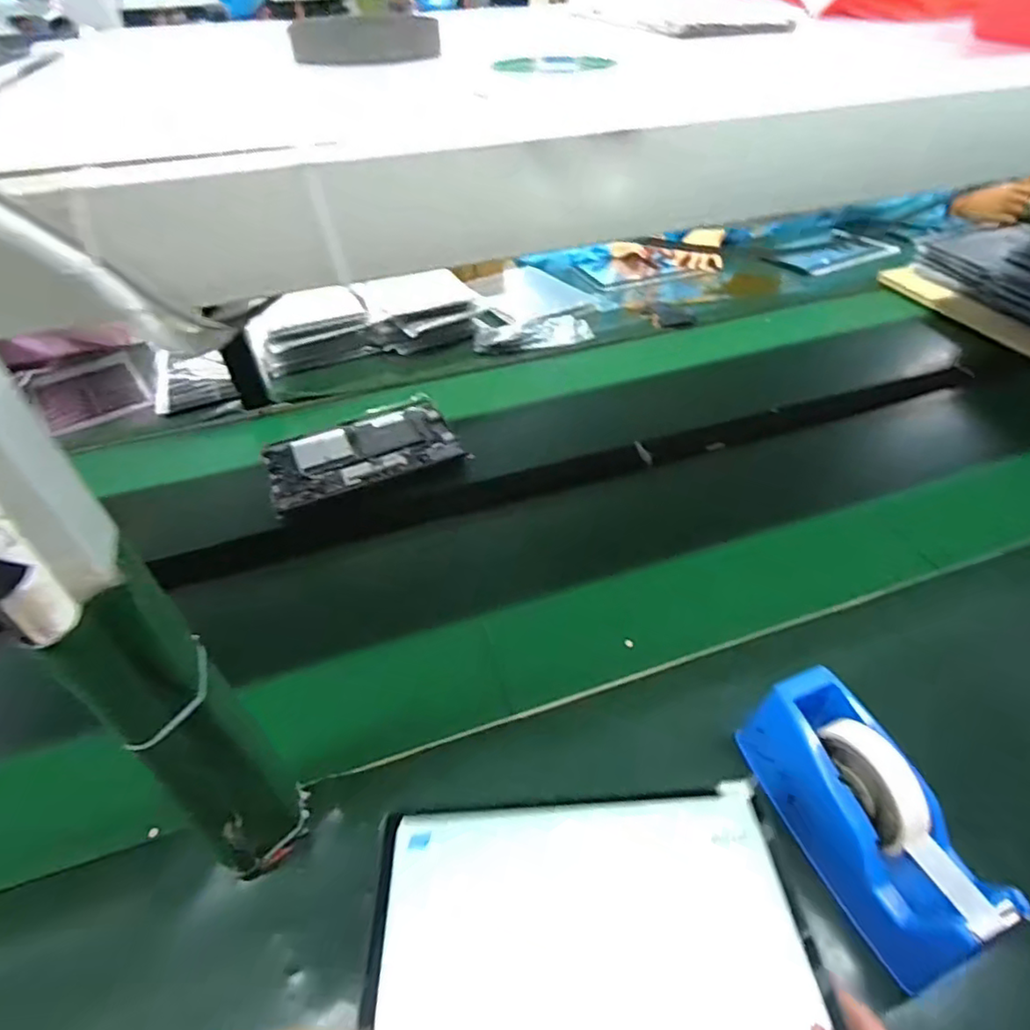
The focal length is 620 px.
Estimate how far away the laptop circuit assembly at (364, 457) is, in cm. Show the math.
Edges: (269, 485), (451, 429)
Real size ≈ 26.7 cm
Apparent size = sqrt((451 - 269)^2 + (485 - 429)^2) = 190 px
Distance from the camera = focal length * real size / apparent size = 620 * 26.7 / 190 = 87.1 cm
